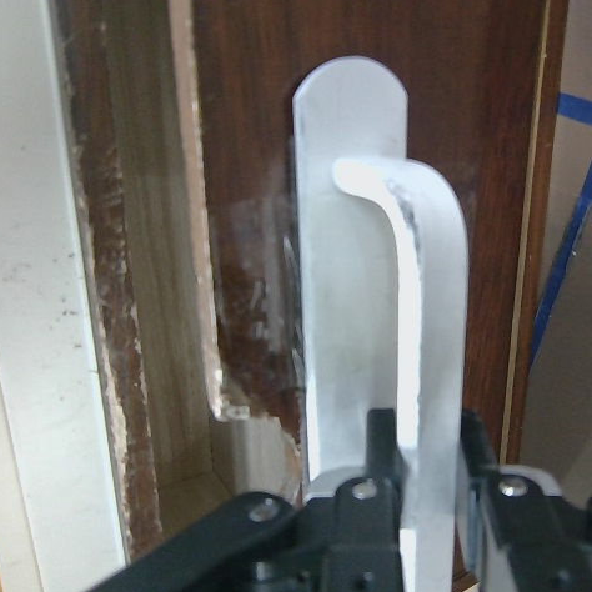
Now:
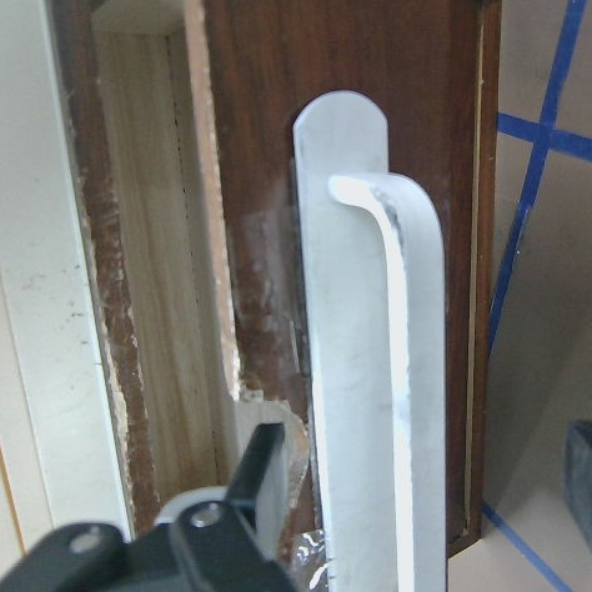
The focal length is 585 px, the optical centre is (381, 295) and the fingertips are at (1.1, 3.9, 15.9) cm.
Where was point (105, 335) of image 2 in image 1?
[103, 338]
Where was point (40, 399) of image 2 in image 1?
[23, 411]
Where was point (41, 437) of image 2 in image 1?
[24, 457]
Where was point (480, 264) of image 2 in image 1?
[528, 264]
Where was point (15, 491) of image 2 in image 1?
out of view
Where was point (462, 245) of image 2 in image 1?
[511, 242]
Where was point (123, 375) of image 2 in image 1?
[122, 386]
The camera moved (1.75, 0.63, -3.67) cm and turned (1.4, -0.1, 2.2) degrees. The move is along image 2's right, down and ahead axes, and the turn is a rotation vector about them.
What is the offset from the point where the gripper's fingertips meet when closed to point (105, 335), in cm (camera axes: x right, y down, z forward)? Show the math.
In image 1: (103, 338)
Lens distortion: small
With the camera's turn undone = (103, 338) rotated by (-1.4, 0.1, -2.2) degrees = (106, 363)
Parallax in y = 363 - 335 = 28 px
Pixels from centre = 363 - 295 = 68 px
Depth = (focal length * move down - pixels from centre * move ahead) / parallax = (585 * 0.63 - 68 * (-3.67)) / 28 = (368.55 - (-249.56)) / 28 = 618.11 / 28 = 22.1 cm
Right of the camera = (x - centre x) * depth / focal length = (105 - 381) * 22.1 / 585 = -10.4 cm
Down from the camera = (y - centre y) * depth / focal length = (335 - 295) * 22.1 / 585 = 1.5 cm
Offset = (right, down, depth) - fingertips = (-10.4, 1.5, 22.1) - (1.1, 3.9, 15.9) = (-11.5, -2.4, 6.2) cm
Between the fingers? no
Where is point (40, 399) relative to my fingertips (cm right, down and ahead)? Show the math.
In image 1: (23, 411)
Lens distortion: small
With the camera's turn undone = (23, 411) rotated by (-1.4, 0.1, -2.2) degrees = (27, 440)
Parallax in y = 440 - 399 = 41 px
Pixels from centre = 440 - 295 = 145 px
Depth = (focal length * move down - pixels from centre * move ahead) / parallax = (585 * 0.63 - 145 * (-3.67)) / 41 = (368.55 - (-532.15)) / 41 = 900.7 / 41 = 22.0 cm
Right of the camera = (x - centre x) * depth / focal length = (40 - 381) * 22.0 / 585 = -12.8 cm
Down from the camera = (y - centre y) * depth / focal length = (399 - 295) * 22.0 / 585 = 3.9 cm
Offset = (right, down, depth) - fingertips = (-12.8, 3.9, 22.0) - (1.1, 3.9, 15.9) = (-13.9, 0.0, 6.1) cm
Between the fingers? no
